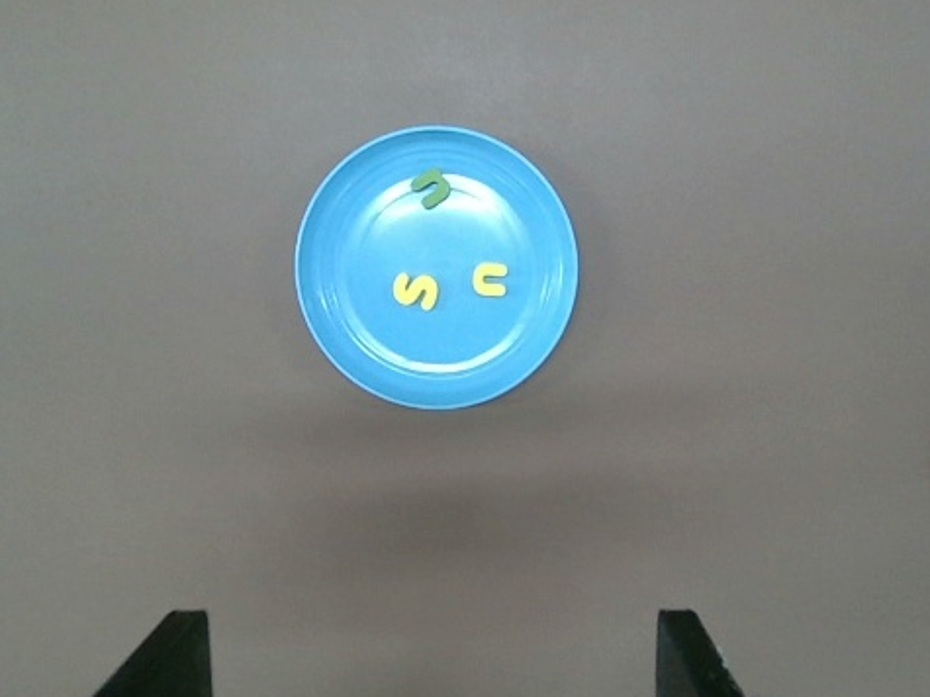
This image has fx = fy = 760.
To reach the blue plate at (435, 251), the hand has to go left.
The blue plate at (435, 251) lies ahead of the gripper tips, along the gripper axis, by 39 cm.
